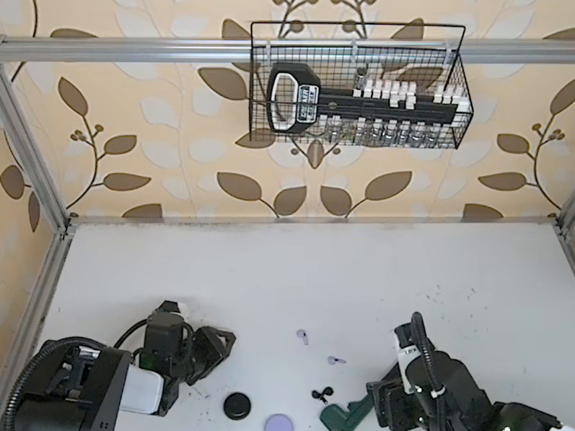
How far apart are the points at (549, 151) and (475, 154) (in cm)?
14.9
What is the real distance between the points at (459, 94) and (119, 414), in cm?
67.8
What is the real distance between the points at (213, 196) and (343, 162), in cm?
30.1
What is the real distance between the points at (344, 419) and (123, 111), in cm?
71.7
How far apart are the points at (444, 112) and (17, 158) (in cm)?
83.8
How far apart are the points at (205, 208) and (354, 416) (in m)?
0.594
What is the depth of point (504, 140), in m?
1.093
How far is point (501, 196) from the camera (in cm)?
120.0
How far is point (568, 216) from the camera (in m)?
1.220
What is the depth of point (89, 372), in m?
0.580
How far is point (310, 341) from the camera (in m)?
1.022
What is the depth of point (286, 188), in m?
1.189
